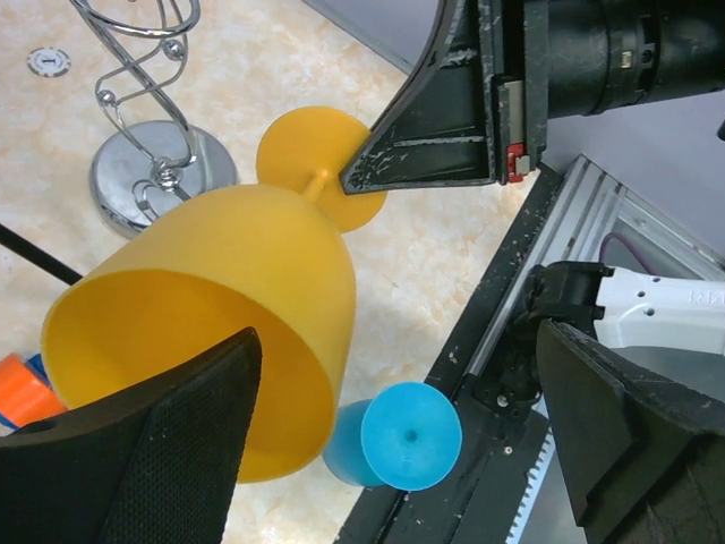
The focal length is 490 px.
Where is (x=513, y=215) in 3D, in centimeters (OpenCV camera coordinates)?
(20.6, -7.6, 65.0)

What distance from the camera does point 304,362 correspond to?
0.522 feet

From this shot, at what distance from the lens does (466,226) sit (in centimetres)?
62.7

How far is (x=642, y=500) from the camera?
0.269 ft

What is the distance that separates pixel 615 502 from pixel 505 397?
0.469 meters

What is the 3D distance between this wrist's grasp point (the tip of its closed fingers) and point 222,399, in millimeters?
56

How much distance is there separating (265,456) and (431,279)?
444 mm

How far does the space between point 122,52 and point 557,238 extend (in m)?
0.536

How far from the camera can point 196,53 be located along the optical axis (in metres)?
0.627

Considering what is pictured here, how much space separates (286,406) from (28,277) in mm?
443

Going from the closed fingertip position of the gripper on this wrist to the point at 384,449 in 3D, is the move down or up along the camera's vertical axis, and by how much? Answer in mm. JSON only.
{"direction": "down", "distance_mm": 106}

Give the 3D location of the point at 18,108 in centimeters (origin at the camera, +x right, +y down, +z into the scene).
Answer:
(-36.4, -17.4, 55.0)

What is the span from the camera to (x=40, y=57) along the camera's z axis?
22.62 inches

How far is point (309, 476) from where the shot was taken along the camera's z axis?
0.481m

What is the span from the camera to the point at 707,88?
229mm

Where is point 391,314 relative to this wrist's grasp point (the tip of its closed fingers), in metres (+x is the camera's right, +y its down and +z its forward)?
(0.021, 0.029, 0.411)

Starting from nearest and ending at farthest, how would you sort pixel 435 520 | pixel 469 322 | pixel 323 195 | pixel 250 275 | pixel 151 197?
pixel 250 275
pixel 323 195
pixel 435 520
pixel 151 197
pixel 469 322

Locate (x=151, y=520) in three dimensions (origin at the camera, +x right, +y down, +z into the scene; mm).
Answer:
(-35, 42, 85)

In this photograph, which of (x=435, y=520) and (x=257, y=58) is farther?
(x=257, y=58)

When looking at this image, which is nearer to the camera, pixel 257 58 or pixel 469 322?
pixel 469 322

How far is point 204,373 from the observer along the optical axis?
10.8 cm

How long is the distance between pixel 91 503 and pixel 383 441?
297 millimetres

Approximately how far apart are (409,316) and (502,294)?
5.19 inches

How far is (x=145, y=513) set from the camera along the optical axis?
83 millimetres

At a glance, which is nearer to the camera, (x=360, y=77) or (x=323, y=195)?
(x=323, y=195)

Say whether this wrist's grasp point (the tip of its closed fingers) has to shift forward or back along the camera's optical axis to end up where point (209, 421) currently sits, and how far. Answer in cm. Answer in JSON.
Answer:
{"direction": "back", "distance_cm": 4.0}

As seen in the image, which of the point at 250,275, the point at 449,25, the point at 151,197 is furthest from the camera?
the point at 151,197
